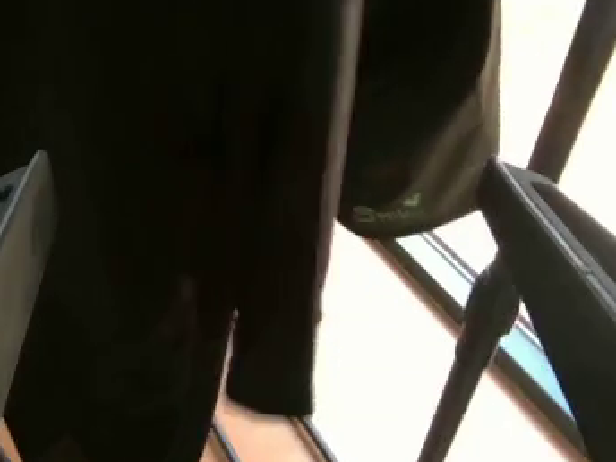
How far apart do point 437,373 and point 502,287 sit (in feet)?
3.030

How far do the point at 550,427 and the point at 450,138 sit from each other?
0.846 m

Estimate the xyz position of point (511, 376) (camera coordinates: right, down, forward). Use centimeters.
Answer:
(40.2, 29.4, 125.0)

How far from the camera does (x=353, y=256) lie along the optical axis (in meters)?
1.498

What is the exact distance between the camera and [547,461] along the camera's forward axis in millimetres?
1156

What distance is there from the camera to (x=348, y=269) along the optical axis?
146.8 centimetres

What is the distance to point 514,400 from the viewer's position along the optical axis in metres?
1.235

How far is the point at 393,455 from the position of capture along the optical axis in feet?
3.763

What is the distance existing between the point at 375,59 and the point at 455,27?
7.5cm

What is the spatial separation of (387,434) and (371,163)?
2.431 feet

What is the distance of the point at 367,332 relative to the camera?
1337mm

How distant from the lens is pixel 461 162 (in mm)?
605

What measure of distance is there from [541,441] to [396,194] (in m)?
0.783

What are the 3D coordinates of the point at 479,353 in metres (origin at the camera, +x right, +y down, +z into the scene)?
(0.119, 0.087, 0.439)

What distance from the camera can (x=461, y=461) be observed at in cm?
115.1

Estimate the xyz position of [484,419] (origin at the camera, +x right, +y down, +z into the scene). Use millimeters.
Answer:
(337, 369, 1206)

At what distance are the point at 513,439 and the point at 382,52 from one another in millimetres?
909

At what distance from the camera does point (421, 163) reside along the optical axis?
0.594m
